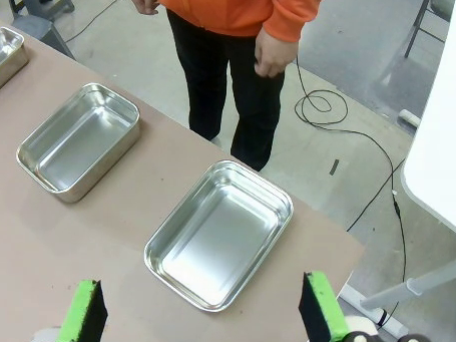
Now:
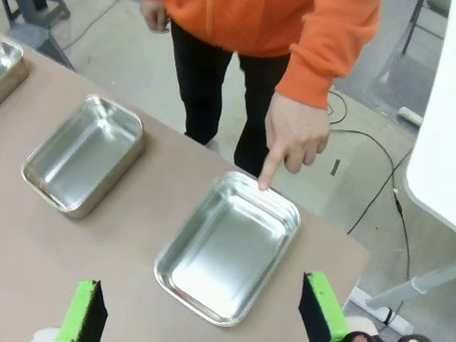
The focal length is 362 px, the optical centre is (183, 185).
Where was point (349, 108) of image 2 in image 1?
[350, 109]
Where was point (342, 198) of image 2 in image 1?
[340, 197]
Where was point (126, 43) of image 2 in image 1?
[129, 38]
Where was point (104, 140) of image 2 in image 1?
[100, 127]
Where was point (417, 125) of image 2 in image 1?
[416, 127]
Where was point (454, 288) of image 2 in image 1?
[450, 292]
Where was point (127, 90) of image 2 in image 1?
[128, 84]
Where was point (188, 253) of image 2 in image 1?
[180, 240]
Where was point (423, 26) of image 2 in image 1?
[426, 30]
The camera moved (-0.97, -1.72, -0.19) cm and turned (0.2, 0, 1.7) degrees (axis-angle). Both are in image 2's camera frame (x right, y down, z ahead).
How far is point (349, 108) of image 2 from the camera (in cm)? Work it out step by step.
Match in image 1: (350, 109)
Lens distortion: too large to triangulate
Depth ≈ 166.3 cm
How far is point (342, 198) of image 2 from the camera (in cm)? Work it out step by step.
Match in image 1: (340, 197)
Lens distortion: too large to triangulate
Depth ≈ 146.3 cm
